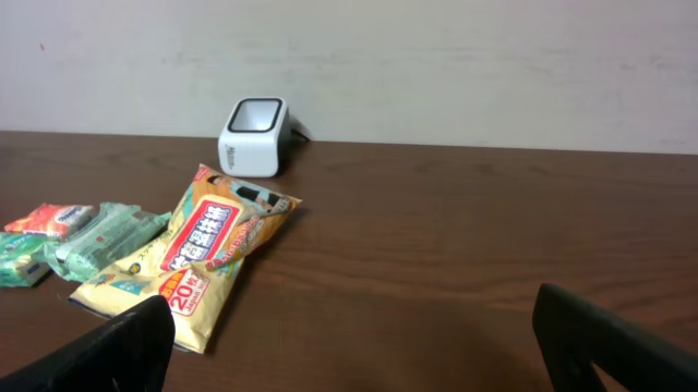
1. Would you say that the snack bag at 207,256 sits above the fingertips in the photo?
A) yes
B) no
A
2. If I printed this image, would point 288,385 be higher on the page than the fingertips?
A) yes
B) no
B
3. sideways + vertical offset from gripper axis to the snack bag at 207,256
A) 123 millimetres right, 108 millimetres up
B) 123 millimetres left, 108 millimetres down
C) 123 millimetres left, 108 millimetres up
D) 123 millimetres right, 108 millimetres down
B
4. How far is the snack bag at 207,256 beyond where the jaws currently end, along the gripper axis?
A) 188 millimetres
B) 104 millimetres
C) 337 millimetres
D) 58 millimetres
A
